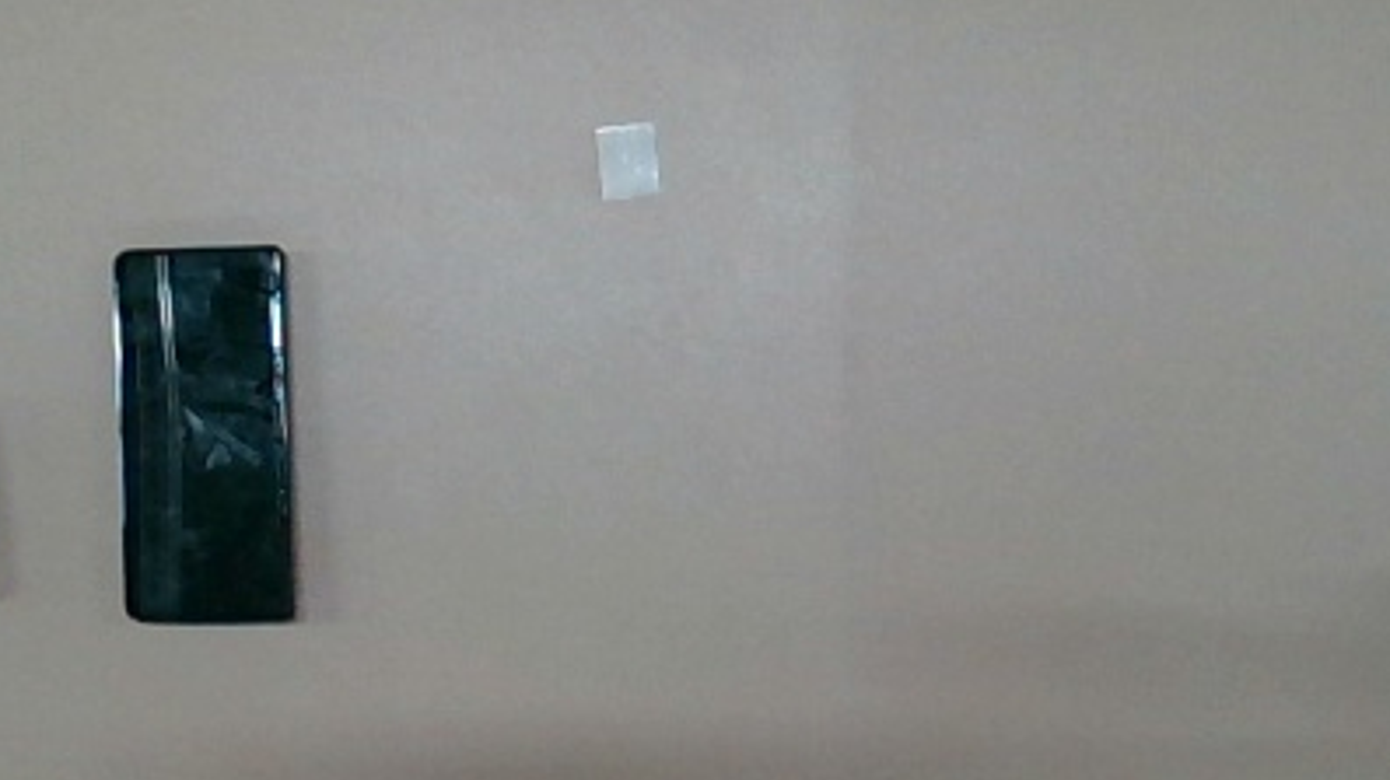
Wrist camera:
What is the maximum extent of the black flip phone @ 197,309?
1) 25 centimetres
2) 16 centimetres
2
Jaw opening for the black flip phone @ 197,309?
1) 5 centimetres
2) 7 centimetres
2
